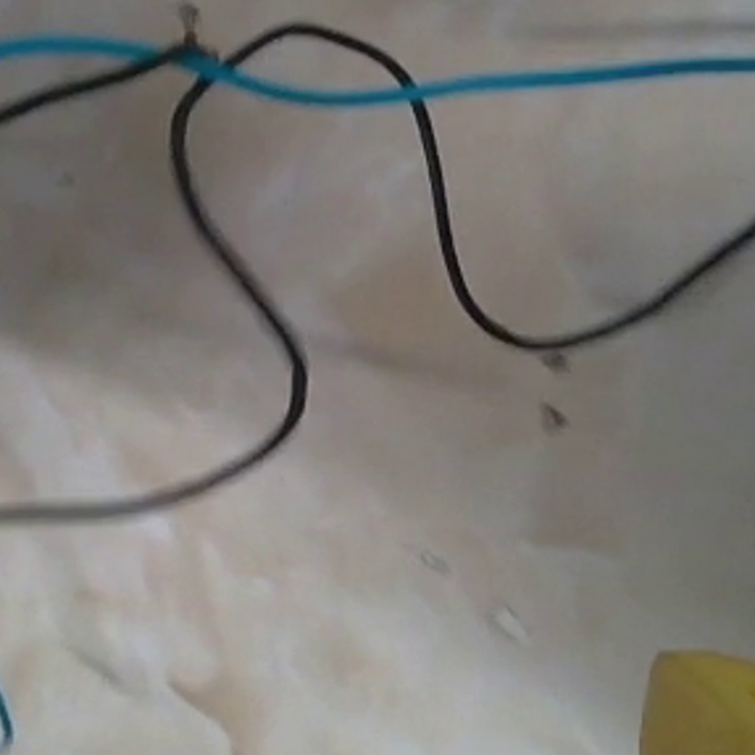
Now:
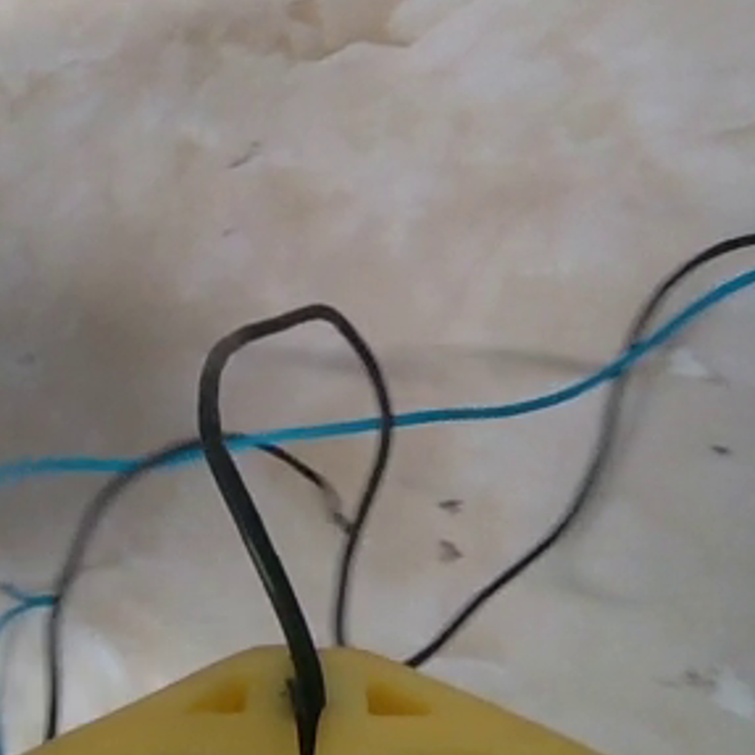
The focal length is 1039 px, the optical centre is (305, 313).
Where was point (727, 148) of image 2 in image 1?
out of view
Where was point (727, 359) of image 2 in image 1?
out of view
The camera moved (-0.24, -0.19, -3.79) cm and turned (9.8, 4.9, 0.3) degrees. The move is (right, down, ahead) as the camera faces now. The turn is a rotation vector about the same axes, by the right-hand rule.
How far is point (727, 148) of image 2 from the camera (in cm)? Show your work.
Match in image 1: out of view, so can't triangulate
Depth by eye ≈ 19.0 cm
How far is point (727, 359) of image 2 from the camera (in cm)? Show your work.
Match in image 1: out of view, so can't triangulate
Depth by eye ≈ 17.7 cm
